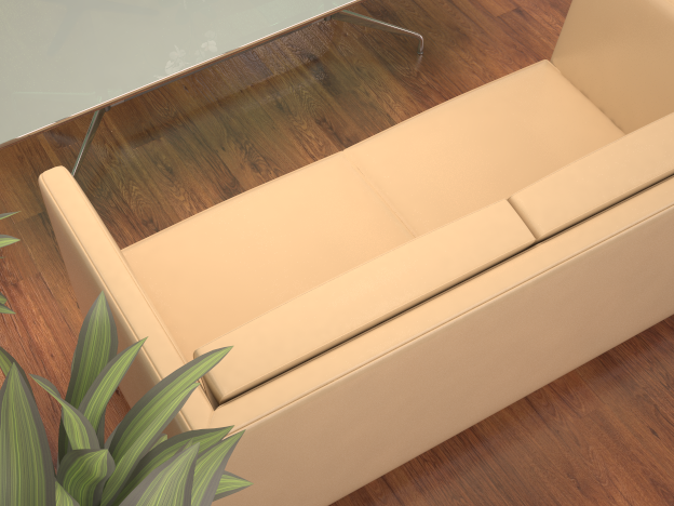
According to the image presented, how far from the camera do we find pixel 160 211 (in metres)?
3.24

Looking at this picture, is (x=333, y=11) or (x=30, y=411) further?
(x=333, y=11)

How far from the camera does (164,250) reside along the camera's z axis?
2605mm

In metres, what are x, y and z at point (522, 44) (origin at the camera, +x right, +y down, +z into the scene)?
(0.70, -0.79, 3.80)

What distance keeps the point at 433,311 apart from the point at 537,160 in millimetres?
964

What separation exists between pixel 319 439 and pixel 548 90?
4.85ft

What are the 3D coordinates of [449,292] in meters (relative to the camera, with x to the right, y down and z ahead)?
(0.24, 0.09, 2.08)

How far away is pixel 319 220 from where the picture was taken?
268 centimetres

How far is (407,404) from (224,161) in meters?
1.47

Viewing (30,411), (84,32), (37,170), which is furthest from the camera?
(37,170)

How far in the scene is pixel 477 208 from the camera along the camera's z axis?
274 centimetres

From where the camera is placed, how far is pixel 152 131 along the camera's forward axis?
3471 millimetres

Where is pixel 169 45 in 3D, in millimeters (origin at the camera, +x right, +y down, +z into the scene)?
(-508, -623, 2907)

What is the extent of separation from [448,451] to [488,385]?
389mm

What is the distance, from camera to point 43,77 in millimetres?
2810

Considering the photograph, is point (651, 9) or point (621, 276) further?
point (651, 9)

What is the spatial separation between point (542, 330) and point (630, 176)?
405 mm

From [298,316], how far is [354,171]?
0.92 m

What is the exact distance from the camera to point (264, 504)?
2175 millimetres

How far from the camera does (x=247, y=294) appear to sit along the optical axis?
2522mm

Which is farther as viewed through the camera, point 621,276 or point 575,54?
point 575,54

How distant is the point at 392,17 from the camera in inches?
153

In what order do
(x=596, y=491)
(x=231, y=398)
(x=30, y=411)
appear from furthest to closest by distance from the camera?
1. (x=596, y=491)
2. (x=231, y=398)
3. (x=30, y=411)
